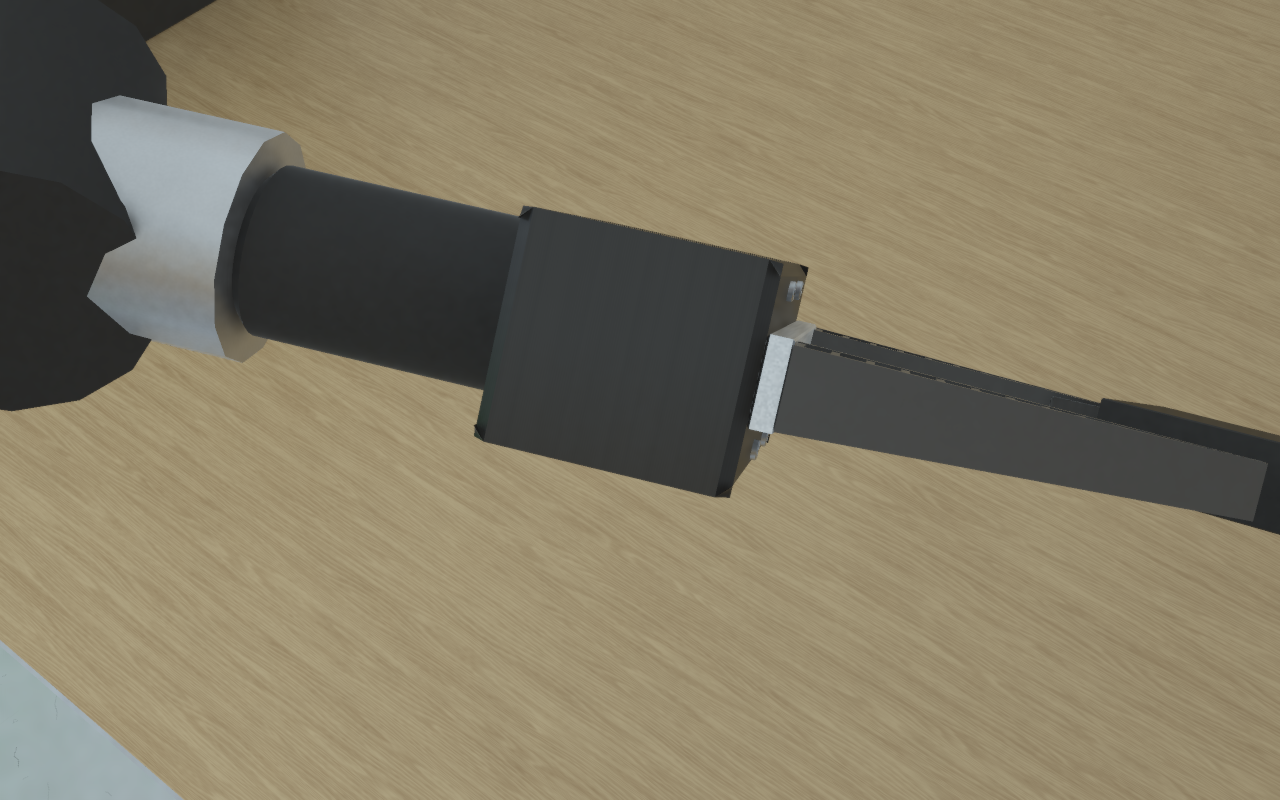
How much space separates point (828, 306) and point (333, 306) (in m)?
1.652

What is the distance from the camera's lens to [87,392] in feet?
1.475

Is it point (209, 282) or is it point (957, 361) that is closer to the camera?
point (209, 282)

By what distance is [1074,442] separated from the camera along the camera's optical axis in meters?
0.367

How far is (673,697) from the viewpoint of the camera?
5.477 ft

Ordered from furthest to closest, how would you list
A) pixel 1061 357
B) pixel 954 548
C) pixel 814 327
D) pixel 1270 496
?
1. pixel 1061 357
2. pixel 954 548
3. pixel 814 327
4. pixel 1270 496

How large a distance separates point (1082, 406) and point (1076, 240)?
1.708 meters

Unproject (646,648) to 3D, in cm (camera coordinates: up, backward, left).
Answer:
(-24.6, -171.1, -0.6)

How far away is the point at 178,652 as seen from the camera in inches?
68.40

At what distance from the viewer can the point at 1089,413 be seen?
0.457 meters

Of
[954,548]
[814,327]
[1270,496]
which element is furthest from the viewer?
[954,548]

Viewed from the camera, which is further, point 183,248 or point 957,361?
point 957,361

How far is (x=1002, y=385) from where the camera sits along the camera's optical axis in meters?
0.462

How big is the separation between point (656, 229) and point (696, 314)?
5.919ft

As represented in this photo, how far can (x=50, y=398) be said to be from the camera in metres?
0.449

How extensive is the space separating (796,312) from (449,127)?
1.907m

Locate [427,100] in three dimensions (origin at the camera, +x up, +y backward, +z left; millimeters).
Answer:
(411, -2374, 292)

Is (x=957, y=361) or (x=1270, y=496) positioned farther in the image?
(x=957, y=361)

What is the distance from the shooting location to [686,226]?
2159 millimetres

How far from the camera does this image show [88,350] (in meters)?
0.440

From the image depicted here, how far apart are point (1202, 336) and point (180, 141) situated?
172.6cm

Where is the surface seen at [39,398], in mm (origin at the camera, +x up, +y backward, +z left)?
(0, -448, 156)

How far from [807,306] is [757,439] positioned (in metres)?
1.632
